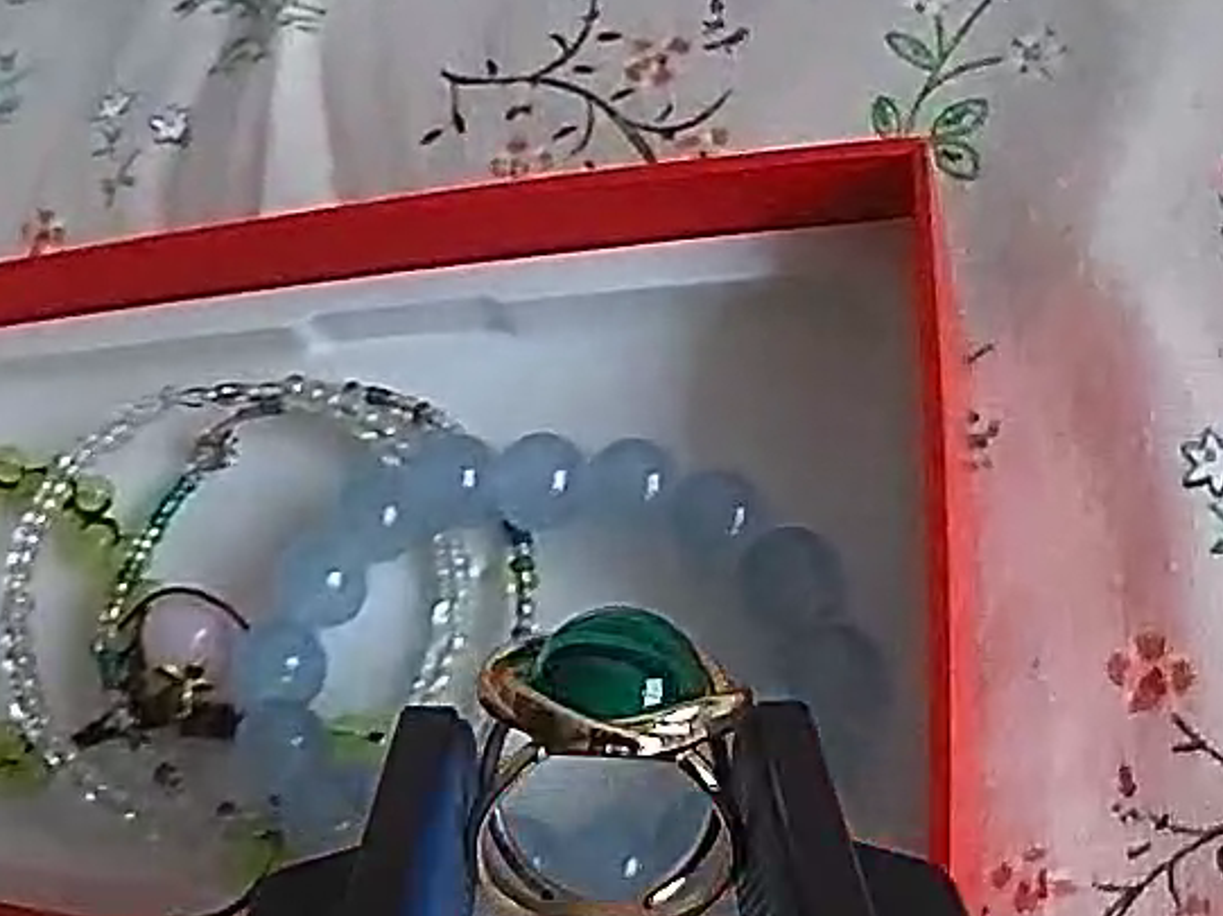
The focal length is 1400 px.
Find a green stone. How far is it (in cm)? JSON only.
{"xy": [622, 663], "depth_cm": 11.8}
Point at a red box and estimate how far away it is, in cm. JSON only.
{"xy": [573, 215], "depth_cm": 16.9}
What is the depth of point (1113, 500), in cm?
18.2
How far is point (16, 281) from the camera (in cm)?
19.3
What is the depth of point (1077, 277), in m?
0.194
